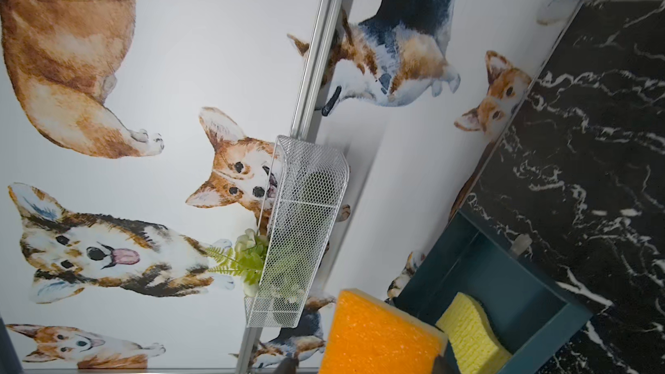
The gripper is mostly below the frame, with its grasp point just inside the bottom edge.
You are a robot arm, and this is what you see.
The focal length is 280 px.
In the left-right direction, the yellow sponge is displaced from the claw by fifteen centimetres right.
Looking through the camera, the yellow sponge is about thirty-five centimetres away.
